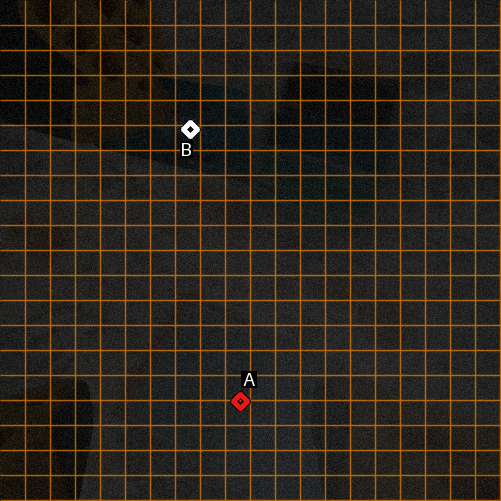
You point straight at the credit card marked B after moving 0.4 centimetres left and 4.1 centimetres up.
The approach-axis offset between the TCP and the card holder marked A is 13.6 centimetres.
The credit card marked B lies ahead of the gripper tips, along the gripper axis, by 10.4 centimetres.
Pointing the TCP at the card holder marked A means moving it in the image down.
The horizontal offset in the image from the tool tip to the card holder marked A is 2.7 centimetres right.
